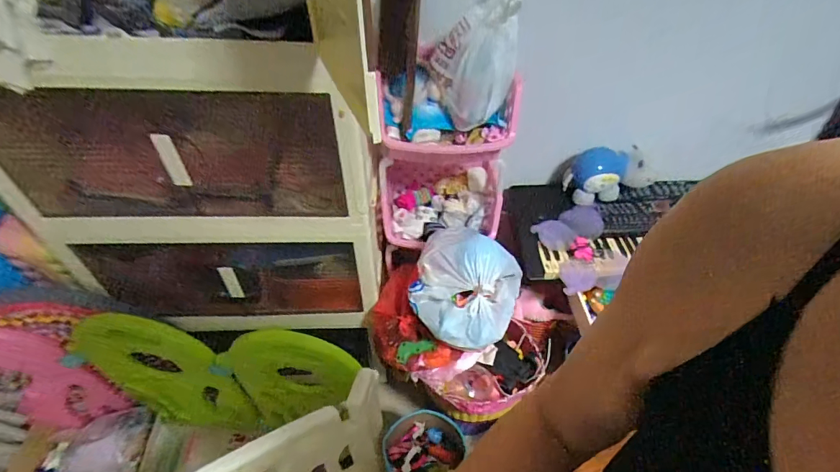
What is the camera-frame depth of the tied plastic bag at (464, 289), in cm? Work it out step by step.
Edge pixels: (483, 234), (446, 344)
Real size parallel to the image plane: about 28.4 cm
Apparent size = sqrt((483 - 446)^2 + (344 - 234)^2) = 116 px
Focal length: about 420 px
Distance = focal length * real size / apparent size = 420 * 28.4 / 116 = 102.8 cm
